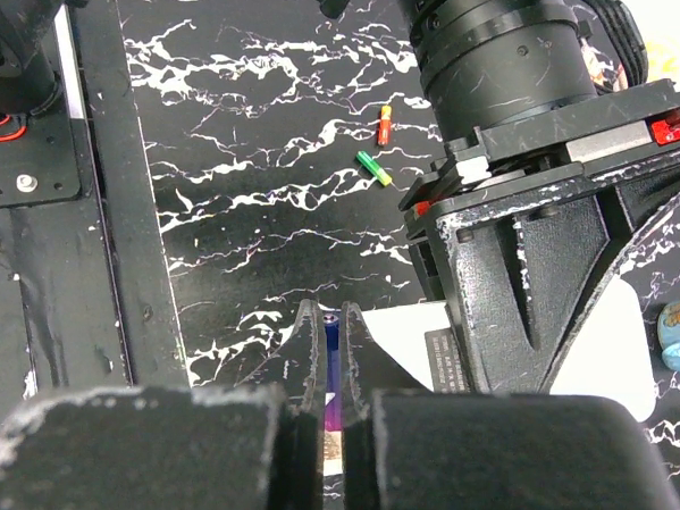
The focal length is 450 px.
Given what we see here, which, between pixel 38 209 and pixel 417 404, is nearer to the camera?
pixel 417 404

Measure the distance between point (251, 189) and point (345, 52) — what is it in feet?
0.641

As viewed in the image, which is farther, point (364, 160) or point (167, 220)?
point (364, 160)

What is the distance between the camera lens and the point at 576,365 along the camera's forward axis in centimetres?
15.7

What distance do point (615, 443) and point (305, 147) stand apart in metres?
0.427

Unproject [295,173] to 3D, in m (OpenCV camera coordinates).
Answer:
(-0.043, -0.079, 0.428)

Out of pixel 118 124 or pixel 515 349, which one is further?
pixel 118 124

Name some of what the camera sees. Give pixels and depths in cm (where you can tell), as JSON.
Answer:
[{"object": "red battery", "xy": [384, 125], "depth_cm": 46.6}, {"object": "purplish battery", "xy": [333, 349]}, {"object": "white remote control", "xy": [399, 342], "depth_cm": 15.6}, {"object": "green battery", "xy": [372, 167], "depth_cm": 44.9}]

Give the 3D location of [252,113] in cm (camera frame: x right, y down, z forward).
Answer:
(-8.4, -13.7, 42.8)

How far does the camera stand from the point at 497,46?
5.93 inches

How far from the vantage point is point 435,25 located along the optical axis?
16.6 centimetres

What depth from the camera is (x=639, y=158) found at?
14.4 centimetres

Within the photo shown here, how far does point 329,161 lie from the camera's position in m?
0.443

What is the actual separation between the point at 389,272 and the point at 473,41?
298 mm

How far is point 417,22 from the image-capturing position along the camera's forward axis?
0.558 feet

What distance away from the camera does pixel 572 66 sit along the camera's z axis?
151 millimetres

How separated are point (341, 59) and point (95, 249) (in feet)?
1.019

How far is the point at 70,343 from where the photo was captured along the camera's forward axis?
333 millimetres
